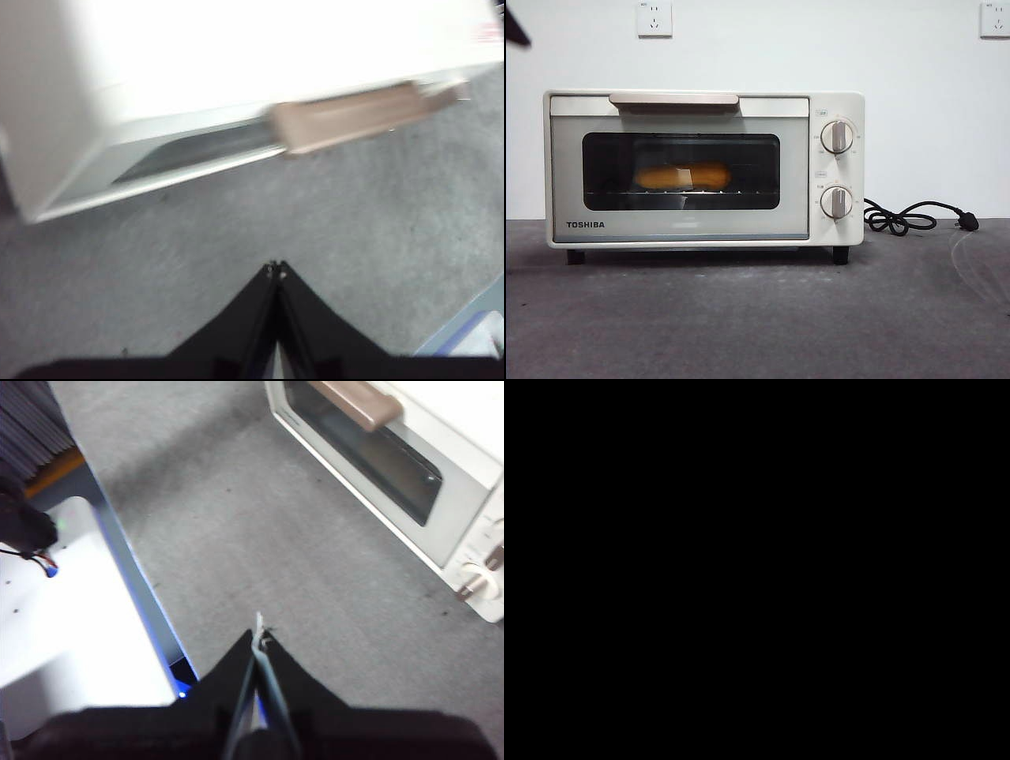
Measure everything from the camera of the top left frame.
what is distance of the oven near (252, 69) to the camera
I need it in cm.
18.1cm
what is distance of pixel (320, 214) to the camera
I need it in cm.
46.2cm
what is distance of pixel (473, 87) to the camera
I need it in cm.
75.5cm
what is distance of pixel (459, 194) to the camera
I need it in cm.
62.9cm
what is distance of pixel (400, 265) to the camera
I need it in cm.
51.1cm
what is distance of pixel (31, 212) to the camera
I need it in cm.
26.7cm
